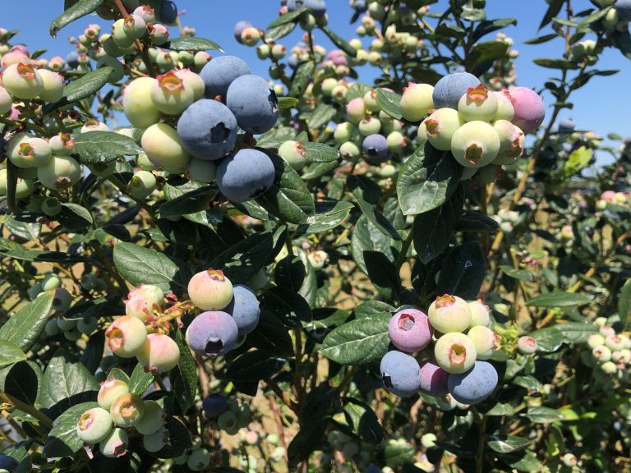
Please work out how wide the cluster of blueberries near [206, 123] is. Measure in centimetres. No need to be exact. 5
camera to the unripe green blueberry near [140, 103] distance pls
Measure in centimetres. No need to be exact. 17
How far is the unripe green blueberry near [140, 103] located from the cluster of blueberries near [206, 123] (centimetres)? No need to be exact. 2
